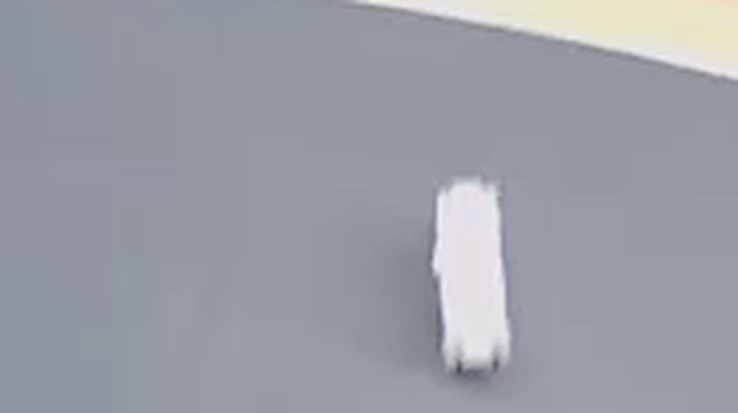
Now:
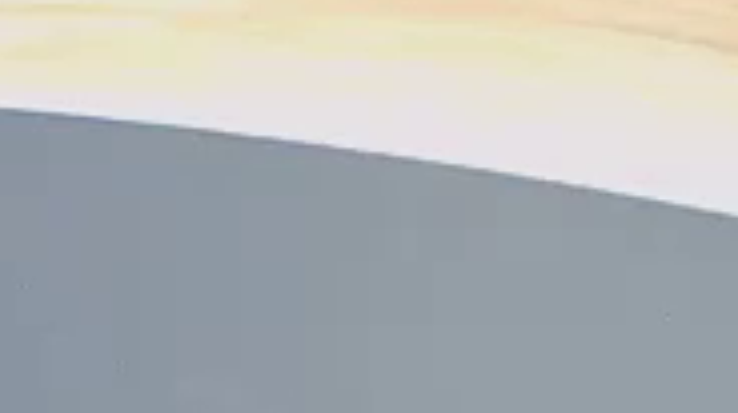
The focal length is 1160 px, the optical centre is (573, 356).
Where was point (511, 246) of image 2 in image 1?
[353, 57]
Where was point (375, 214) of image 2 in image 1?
[243, 34]
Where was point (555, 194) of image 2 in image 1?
[393, 19]
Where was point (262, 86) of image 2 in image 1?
out of view
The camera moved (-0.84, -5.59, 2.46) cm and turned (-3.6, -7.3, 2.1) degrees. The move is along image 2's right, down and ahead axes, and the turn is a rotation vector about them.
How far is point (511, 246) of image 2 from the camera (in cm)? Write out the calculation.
Match in image 1: (353, 57)
Lens distortion: too large to triangulate
Depth ≈ 20.2 cm
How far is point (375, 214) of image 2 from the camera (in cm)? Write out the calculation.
Match in image 1: (243, 34)
Lens distortion: too large to triangulate
Depth ≈ 20.6 cm
